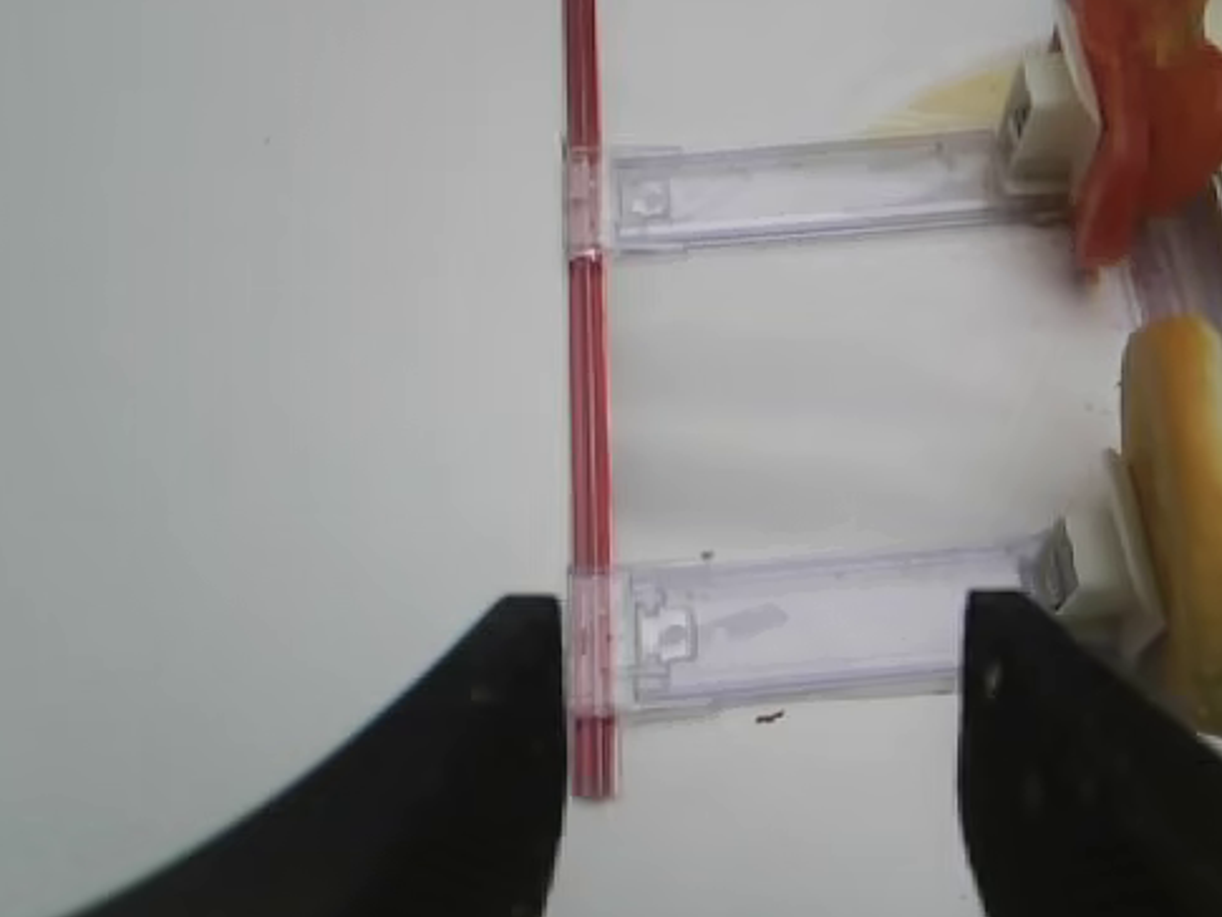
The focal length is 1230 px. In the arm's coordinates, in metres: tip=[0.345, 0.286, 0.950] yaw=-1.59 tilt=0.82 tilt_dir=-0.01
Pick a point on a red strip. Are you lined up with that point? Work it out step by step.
Red strip: pixel (583, 303)
Where the gripper would land if it went straight down: (760, 867)
Offset right in the picture ≈ -0.052 m
Offset up in the picture ≈ 0.157 m
Picture right, in the arm's axes = (cos(yaw), sin(yaw)) = (cos(-1.59), sin(-1.59)) = (-0.019, -1.000)
Picture up, in the arm's axes = (-sin(yaw), cos(yaw)) = (1.000, -0.019)
Move = offset right × picture right + offset up × picture up = -0.052 × (-0.019, -1.000) + 0.157 × (1.000, -0.019) = (0.158, 0.049) m
Target = tip + move = (0.345, 0.286) + (0.158, 0.049) = (0.503, 0.335) m
Length of the move = √(0.158² + 0.049²) = 0.165 m
Lined up (within 0.02 m)? 0.165 ≥ 0.02, so no
